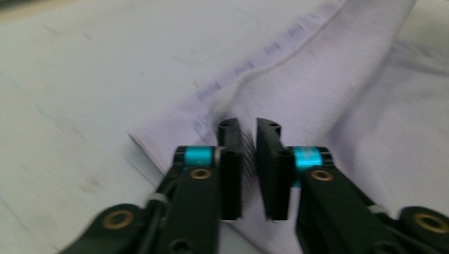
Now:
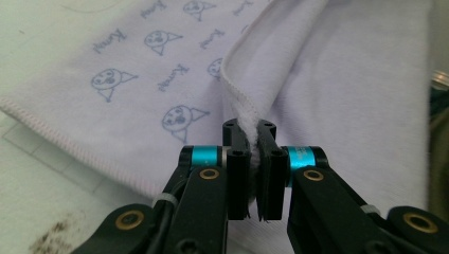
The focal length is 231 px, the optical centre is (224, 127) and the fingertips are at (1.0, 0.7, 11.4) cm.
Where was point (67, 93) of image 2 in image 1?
[176, 130]
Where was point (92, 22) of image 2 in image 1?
[196, 73]
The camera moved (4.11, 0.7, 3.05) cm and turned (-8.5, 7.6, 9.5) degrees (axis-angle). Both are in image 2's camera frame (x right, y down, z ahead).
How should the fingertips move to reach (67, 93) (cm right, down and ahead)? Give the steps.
Same point in image 1: (176, 130)
Lens distortion: small
Without the rotation = (176, 130) rotated by (8.5, -7.6, -9.5) degrees = (141, 106)
Disparity in x = 141 − 67 = 74 px
Pixels from centre = 141 − 224 = -83 px
Depth = (focal length × move right − pixels from centre × move ahead) ÷ disparity = (231 × 4.11 − (-83) × 3.05) ÷ 74 = (949.41 − (-253.15)) ÷ 74 = 1202.56 ÷ 74 = 16.3 cm
Right of the camera ≈ -11.3 cm
Down from the camera ≈ -2.4 cm
Offset = (right, down, depth) − fingertips = (-11.3, -2.4, 16.3) − (1.0, 0.7, 11.4) = (-12.3, -3.1, 4.9) cm
Is that point where the fingertips would close? no
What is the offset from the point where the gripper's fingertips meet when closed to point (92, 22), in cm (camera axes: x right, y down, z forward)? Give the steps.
Same point in image 1: (196, 73)
Lens distortion: small
Without the rotation = (196, 73) rotated by (8.5, -7.6, -9.5) degrees = (150, 42)
Disparity in x = 150 − 92 = 58 px
Pixels from centre = 150 − 224 = -74 px
Depth = (focal length × move right − pixels from centre × move ahead) ÷ disparity = (231 × 4.11 − (-74) × 3.05) ÷ 58 = (949.41 − (-225.7)) ÷ 58 = 1175.11 ÷ 58 = 20.3 cm
Right of the camera ≈ -11.8 cm
Down from the camera ≈ -9.3 cm
Offset = (right, down, depth) − fingertips = (-11.8, -9.3, 20.3) − (1.0, 0.7, 11.4) = (-12.8, -10.0, 8.9) cm
Is that point where the fingertips would close? no
